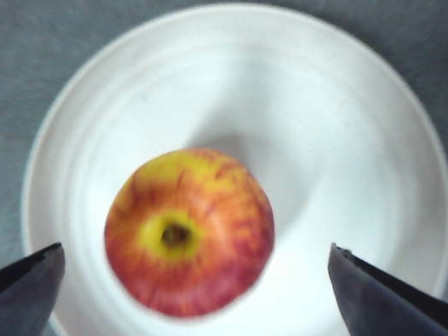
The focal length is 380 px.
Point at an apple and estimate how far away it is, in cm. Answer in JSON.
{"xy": [190, 231], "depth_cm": 14.1}
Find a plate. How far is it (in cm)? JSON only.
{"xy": [265, 84], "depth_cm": 19.9}
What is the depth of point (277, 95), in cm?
19.9
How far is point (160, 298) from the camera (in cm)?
14.5
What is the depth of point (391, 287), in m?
0.102
